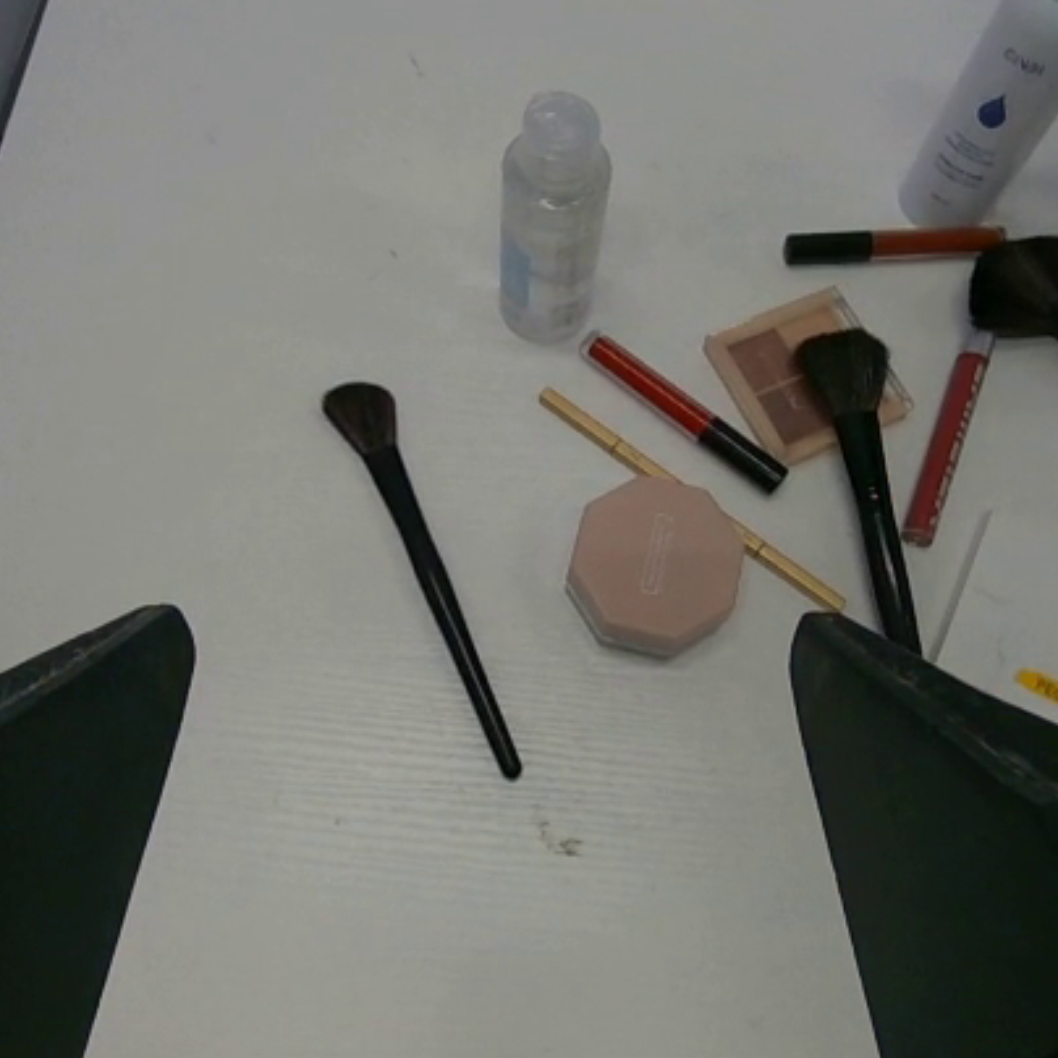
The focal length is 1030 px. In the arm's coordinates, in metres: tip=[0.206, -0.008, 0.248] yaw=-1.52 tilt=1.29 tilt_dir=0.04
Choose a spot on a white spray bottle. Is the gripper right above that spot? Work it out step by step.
White spray bottle: pixel (1030, 61)
Spot straight below the gripper: (492, 821)
Gap right in the image ~ 0.198 m
Gap up in the image ~ 0.266 m
Image right, in the arm's axes = (cos(yaw), sin(yaw)) = (cos(-1.52), sin(-1.52)) = (0.051, -0.999)
Image up, in the arm's axes = (-sin(yaw), cos(yaw)) = (0.999, 0.051)
Move = gap right * image right + gap up * image up = 0.198 * (0.051, -0.999) + 0.266 * (0.999, 0.051) = (0.276, -0.184) m
Goal = tip + move = (0.206, -0.008) + (0.276, -0.184) = (0.482, -0.192) m
Length of the move = sqrt(0.276**2 + (-0.184)**2) = 0.332 m
Lined up (within 0.02 m)? 0.332 >= 0.02, so no
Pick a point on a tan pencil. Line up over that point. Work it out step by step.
Tan pencil: pixel (577, 417)
Spot straight below the gripper: (492, 821)
Gap right in the image ~ 0.031 m
Gap up in the image ~ 0.163 m
Image right, in the arm's axes = (cos(yaw), sin(yaw)) = (cos(-1.52), sin(-1.52)) = (0.051, -0.999)
Image up, in the arm's axes = (-sin(yaw), cos(yaw)) = (0.999, 0.051)
Move = gap right * image right + gap up * image up = 0.031 * (0.051, -0.999) + 0.163 * (0.999, 0.051) = (0.164, -0.023) m
Goal = tip + move = (0.206, -0.008) + (0.164, -0.023) = (0.370, -0.031) m
Length of the move = sqrt(0.164**2 + (-0.023)**2) = 0.166 m
Already lined up (within 0.02 m)? 0.166 >= 0.02, so no
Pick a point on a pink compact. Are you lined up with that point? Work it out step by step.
Pink compact: pixel (658, 553)
Spot straight below the gripper: (492, 821)
Gap right in the image ~ 0.060 m
Gap up in the image ~ 0.093 m
Image right, in the arm's axes = (cos(yaw), sin(yaw)) = (cos(-1.52), sin(-1.52)) = (0.051, -0.999)
Image up, in the arm's axes = (-sin(yaw), cos(yaw)) = (0.999, 0.051)
Move = gap right * image right + gap up * image up = 0.060 * (0.051, -0.999) + 0.093 * (0.999, 0.051) = (0.096, -0.055) m
Goal = tip + move = (0.206, -0.008) + (0.096, -0.055) = (0.302, -0.063) m
Length of the move = sqrt(0.096**2 + (-0.055)**2) = 0.111 m
Lined up (within 0.02 m)? 0.111 >= 0.02, so no
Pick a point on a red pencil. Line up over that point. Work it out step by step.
Red pencil: pixel (962, 396)
Spot straight below the gripper: (492, 821)
Gap right in the image ~ 0.196 m
Gap up in the image ~ 0.174 m
Image right, in the arm's axes = (cos(yaw), sin(yaw)) = (cos(-1.52), sin(-1.52)) = (0.051, -0.999)
Image up, in the arm's axes = (-sin(yaw), cos(yaw)) = (0.999, 0.051)
Move = gap right * image right + gap up * image up = 0.196 * (0.051, -0.999) + 0.174 * (0.999, 0.051) = (0.184, -0.187) m
Goal = tip + move = (0.206, -0.008) + (0.184, -0.187) = (0.390, -0.195) m
Length of the move = sqrt(0.184**2 + (-0.187)**2) = 0.262 m
Already lined up (within 0.02 m)? 0.262 >= 0.02, so no
